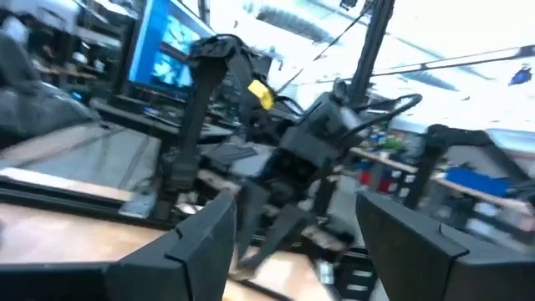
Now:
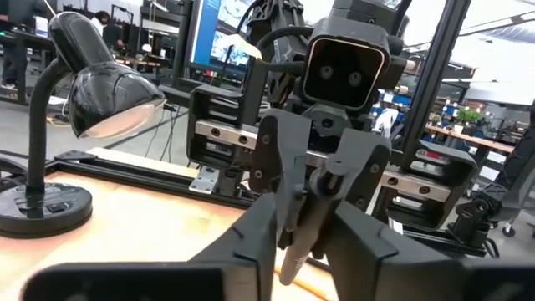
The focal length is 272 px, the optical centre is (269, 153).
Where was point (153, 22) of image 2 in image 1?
[89, 31]
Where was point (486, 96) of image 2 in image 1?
[405, 127]
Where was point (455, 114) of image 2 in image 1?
[381, 142]
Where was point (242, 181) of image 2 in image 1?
[178, 204]
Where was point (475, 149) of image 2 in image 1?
[398, 172]
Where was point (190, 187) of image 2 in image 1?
[119, 211]
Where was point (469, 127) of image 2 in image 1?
[393, 153]
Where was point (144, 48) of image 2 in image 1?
[76, 57]
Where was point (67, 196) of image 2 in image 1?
out of view
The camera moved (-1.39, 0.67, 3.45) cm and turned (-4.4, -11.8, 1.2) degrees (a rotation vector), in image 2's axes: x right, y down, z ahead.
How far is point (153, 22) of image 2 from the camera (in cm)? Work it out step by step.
In image 1: (89, 31)
Lens distortion: small
With the camera's turn undone = (89, 31) rotated by (4.4, 11.8, -1.2) degrees = (154, 23)
Parallax in x = 154 − 153 = 1 px, too small to triangulate
Depth ≈ 509.6 cm
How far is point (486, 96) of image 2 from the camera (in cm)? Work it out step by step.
In image 1: (405, 127)
Lens distortion: small
With the camera's turn undone = (405, 127) rotated by (4.4, 11.8, -1.2) degrees = (486, 96)
Parallax in x = 486 − 486 = 0 px, too small to triangulate
Depth ≈ 471.9 cm
